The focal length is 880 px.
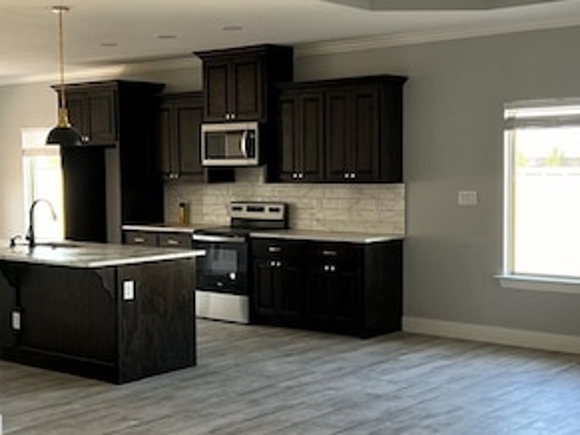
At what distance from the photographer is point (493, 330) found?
7.61 m

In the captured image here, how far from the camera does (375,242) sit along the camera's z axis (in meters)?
7.83

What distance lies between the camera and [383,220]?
828 centimetres

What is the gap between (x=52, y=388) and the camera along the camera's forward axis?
6117 mm

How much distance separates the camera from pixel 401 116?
806 centimetres

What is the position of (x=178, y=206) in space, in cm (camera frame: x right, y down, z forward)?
(-127, -12, 1001)

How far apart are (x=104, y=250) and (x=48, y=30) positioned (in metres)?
1.92

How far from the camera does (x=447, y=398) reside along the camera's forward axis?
5809 millimetres

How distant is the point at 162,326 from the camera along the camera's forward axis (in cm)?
646

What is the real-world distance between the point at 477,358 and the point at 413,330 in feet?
3.81

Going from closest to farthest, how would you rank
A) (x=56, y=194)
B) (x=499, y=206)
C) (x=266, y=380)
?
(x=266, y=380), (x=499, y=206), (x=56, y=194)

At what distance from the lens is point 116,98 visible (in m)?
9.74

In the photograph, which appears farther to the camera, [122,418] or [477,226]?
[477,226]

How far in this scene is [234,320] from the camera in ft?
28.3

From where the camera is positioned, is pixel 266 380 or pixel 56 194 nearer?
pixel 266 380

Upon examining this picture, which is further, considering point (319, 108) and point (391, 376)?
point (319, 108)

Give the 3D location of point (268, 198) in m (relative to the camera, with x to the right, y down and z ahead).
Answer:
(-0.23, -0.19, 9.13)

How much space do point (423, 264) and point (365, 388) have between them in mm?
2195

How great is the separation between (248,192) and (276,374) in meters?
3.17

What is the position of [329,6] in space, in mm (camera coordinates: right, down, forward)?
(290, -1534, 6469)

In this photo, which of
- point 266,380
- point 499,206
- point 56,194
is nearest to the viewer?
point 266,380

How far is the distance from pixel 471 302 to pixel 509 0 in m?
2.60

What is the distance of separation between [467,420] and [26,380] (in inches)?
124
